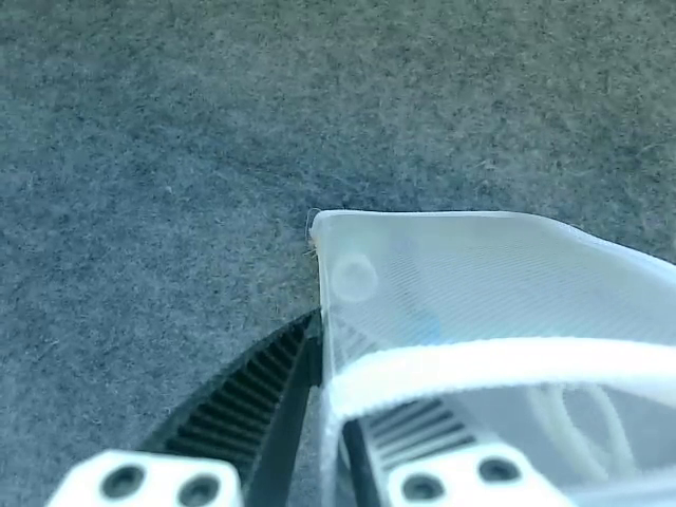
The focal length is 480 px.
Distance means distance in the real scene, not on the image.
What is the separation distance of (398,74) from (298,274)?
151mm

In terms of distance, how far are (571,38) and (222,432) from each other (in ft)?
1.154

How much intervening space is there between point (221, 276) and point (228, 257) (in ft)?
0.041

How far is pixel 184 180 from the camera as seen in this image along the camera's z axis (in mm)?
302

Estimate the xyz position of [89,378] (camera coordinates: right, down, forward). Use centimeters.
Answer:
(-14.3, 6.9, 27.3)

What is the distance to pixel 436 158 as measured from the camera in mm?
306

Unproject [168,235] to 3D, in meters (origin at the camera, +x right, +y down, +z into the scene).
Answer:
(-0.106, -0.014, 0.293)

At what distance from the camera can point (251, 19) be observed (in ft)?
1.083

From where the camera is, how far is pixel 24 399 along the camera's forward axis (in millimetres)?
270

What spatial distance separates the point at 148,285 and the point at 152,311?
0.051 ft

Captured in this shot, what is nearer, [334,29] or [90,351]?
[90,351]

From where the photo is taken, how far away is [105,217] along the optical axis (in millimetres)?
295

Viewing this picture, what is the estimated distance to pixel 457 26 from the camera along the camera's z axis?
330mm

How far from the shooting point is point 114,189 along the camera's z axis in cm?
29.9

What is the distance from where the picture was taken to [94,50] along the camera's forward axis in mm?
323

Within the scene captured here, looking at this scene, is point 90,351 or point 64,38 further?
point 64,38
